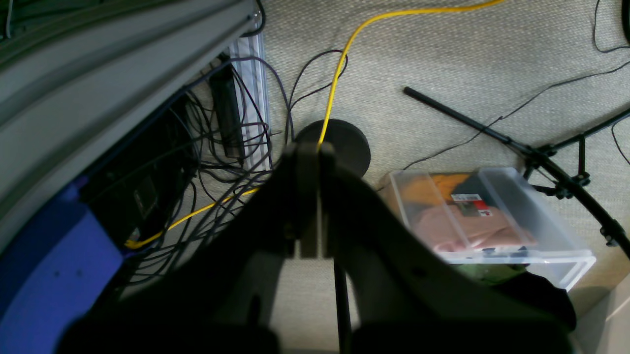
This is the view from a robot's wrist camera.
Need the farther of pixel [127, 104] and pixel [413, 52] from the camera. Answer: pixel [413, 52]
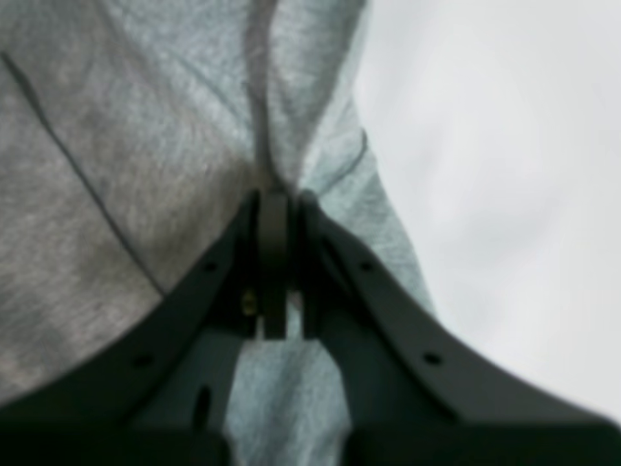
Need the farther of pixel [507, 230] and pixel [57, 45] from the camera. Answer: pixel [507, 230]
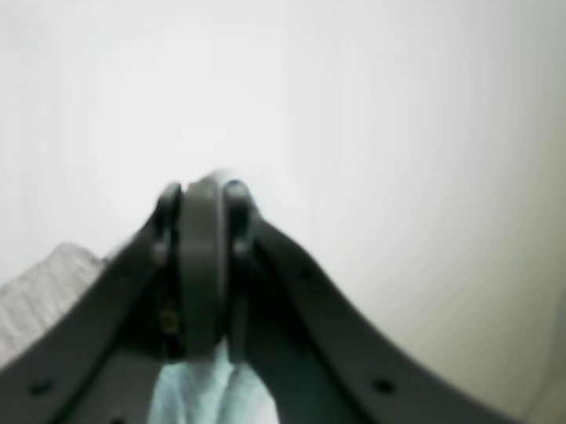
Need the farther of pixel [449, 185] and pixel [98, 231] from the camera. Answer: pixel [449, 185]
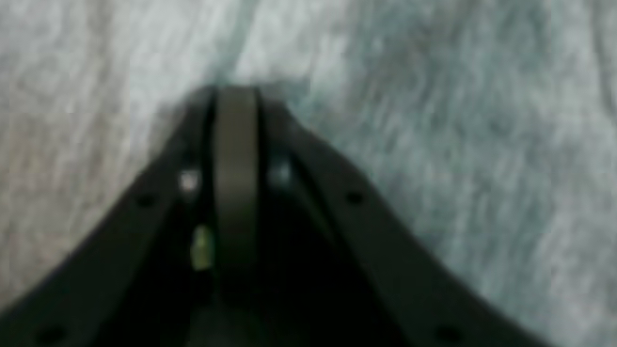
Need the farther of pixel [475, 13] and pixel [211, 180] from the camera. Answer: pixel [475, 13]
